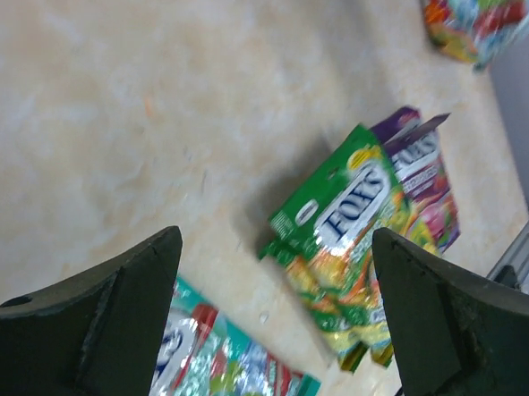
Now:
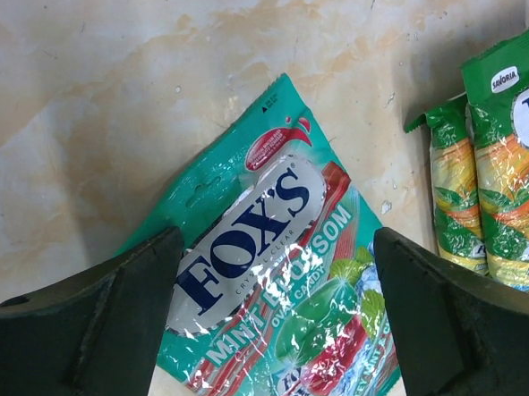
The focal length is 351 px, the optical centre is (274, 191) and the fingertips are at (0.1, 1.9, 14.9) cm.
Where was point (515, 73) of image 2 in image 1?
[313, 204]
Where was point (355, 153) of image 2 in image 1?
[223, 290]
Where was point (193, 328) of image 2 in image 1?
out of view
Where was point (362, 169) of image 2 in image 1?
[232, 299]
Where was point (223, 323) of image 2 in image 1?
out of view
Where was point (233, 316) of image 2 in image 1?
out of view
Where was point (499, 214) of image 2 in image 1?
[340, 299]
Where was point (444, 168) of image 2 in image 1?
[293, 278]
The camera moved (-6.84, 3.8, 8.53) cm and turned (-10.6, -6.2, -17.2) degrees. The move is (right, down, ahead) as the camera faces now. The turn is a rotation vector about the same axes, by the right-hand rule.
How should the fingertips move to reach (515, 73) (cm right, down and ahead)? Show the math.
Same point in image 1: (313, 204)
Lens distortion: small
With the camera's turn undone = (313, 204) rotated by (10.6, 6.2, 17.2) degrees = (356, 156)
Disparity in x = 356 - 515 = -159 px
Pixels from centre = 356 - 274 = 82 px
Depth = (focal length · move right - pixels from centre · move ahead) / disparity = (351 · (-6.84) - 82 · 8.53) / (-159) = (-2400.84 - 699.46) / (-159) = -3100.3 / (-159) = 19.5 cm
Right of the camera ≈ 13.6 cm
Down from the camera ≈ -6.7 cm
Offset = (right, down, depth) - fingertips = (13.6, -6.7, 19.5) - (0.1, 1.9, 14.9) = (13.5, -8.6, 4.6) cm
Would closing now pinch that exact spot? no
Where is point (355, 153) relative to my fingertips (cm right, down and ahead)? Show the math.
Same point in image 1: (223, 290)
Lens distortion: small
With the camera's turn undone = (223, 290) rotated by (10.6, 6.2, 17.2) degrees = (246, 210)
Disparity in x = 246 - 355 = -109 px
Pixels from centre = 246 - 274 = -28 px
Depth = (focal length · move right - pixels from centre · move ahead) / disparity = (351 · (-6.84) - (-28) · 8.53) / (-109) = (-2400.84 - (-238.84)) / (-109) = -2162 / (-109) = 19.8 cm
Right of the camera = (x - centre x) · depth / focal length = (355 - 274) · 19.8 / 351 = 4.6 cm
Down from the camera = (y - centre y) · depth / focal length = (153 - 191) · 19.8 / 351 = -2.1 cm
Offset = (right, down, depth) - fingertips = (4.6, -2.1, 19.8) - (0.1, 1.9, 14.9) = (4.5, -4.0, 4.9) cm
Would closing now pinch that exact spot? no
